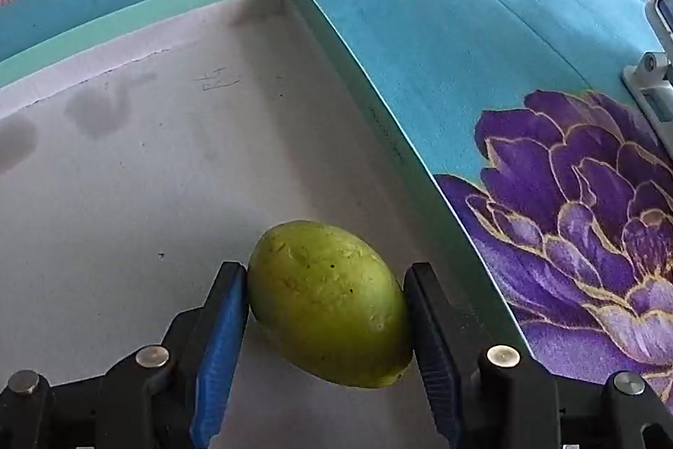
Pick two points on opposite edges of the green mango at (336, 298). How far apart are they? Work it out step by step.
Physical size ~ 3.7 cm
Endpoints: (293, 364), (371, 246)
Apparent size = sqrt((371 - 293)**2 + (364 - 246)**2) = 141 px
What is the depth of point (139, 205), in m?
0.16
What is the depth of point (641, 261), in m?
0.13
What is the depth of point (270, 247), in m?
0.12
